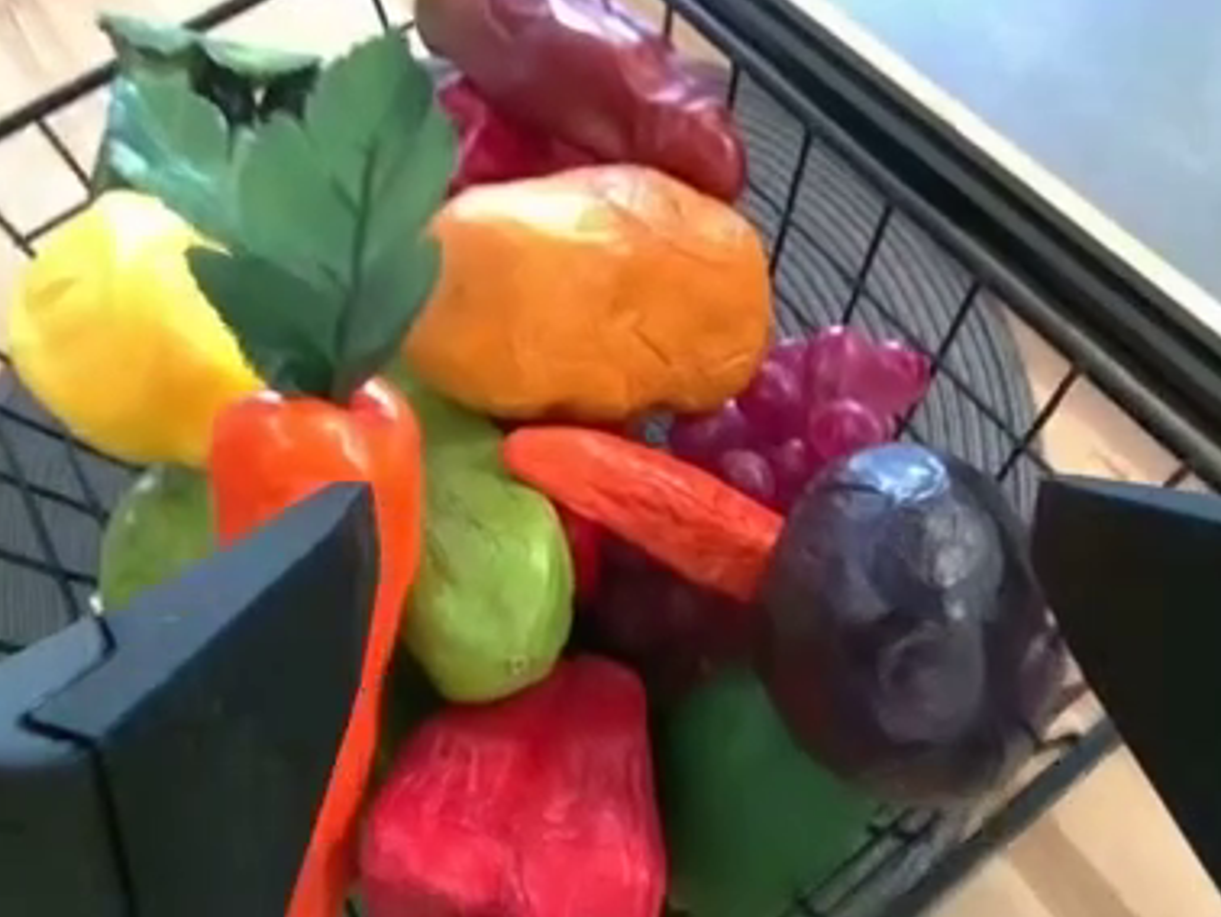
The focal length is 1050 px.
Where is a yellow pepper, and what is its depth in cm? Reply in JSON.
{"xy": [130, 366], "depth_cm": 21.8}
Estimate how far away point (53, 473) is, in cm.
36.6
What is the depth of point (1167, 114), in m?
1.448
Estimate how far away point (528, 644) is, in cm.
20.8
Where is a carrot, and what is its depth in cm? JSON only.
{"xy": [605, 479], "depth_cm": 22.7}
